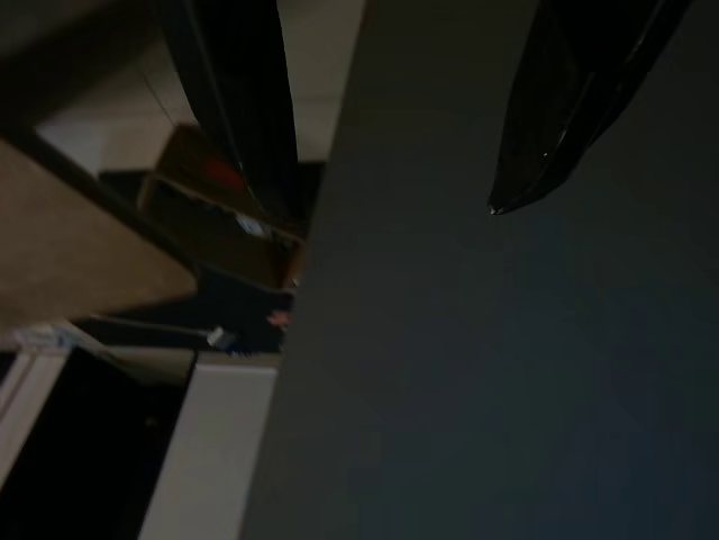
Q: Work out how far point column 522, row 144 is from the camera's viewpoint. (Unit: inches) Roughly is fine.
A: The camera is 4in from point column 522, row 144.
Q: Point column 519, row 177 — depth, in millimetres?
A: It's roughly 95mm from the lens.
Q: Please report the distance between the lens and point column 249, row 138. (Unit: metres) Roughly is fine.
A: Roughly 0.08m from the viewpoint.
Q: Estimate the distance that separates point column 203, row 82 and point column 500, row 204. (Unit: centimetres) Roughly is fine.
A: I'd say 7cm.
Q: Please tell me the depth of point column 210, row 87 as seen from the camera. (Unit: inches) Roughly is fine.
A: Estimated at 3in.
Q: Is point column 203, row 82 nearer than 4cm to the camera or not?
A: no
